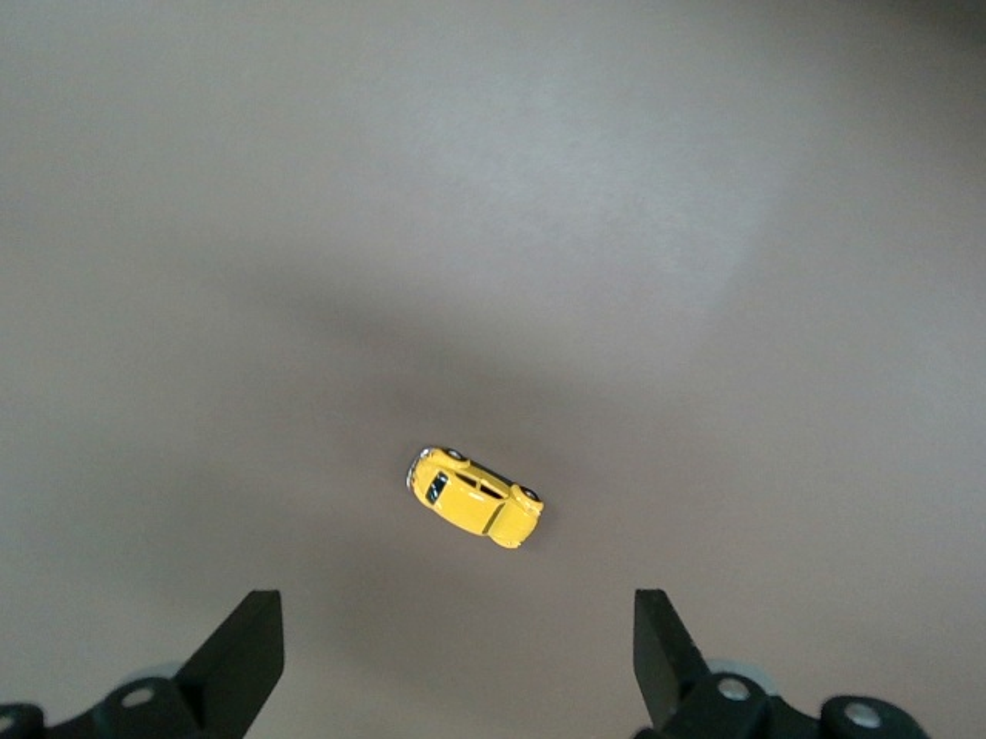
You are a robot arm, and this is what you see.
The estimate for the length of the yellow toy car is 11 centimetres.
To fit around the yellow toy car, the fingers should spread 5 centimetres.
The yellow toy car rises 4 centimetres from the work surface.
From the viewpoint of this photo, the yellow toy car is 45 centimetres away.
